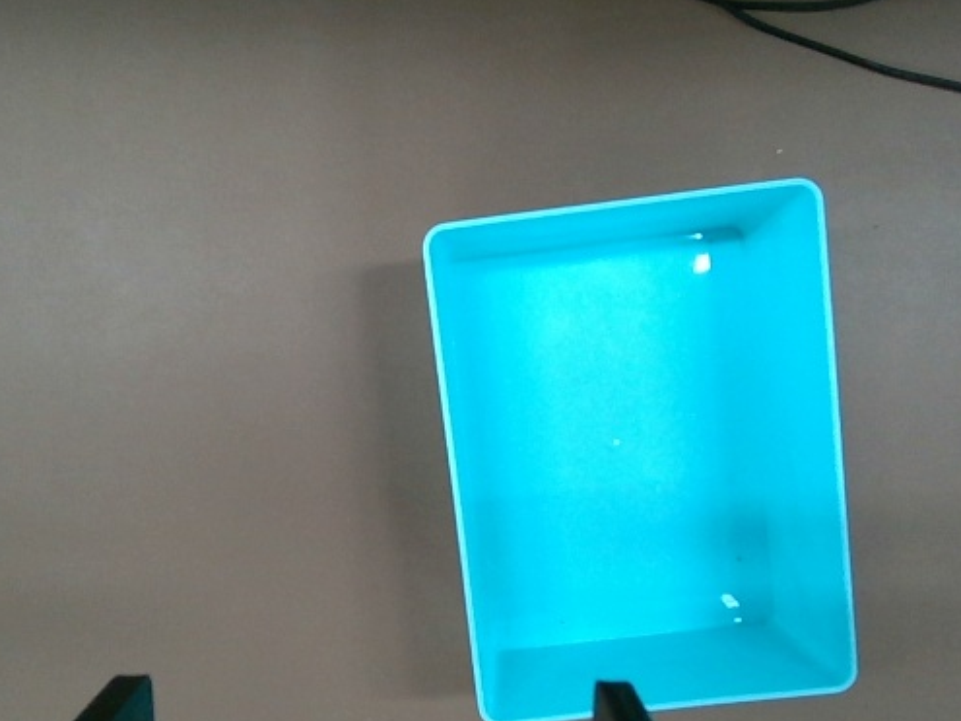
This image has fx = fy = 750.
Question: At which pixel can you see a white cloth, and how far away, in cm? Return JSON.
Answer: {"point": null, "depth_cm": null}

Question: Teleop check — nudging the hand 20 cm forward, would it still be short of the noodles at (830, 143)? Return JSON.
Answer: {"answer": null}

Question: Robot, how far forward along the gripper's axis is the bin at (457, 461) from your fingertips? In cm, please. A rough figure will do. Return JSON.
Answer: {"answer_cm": 32}

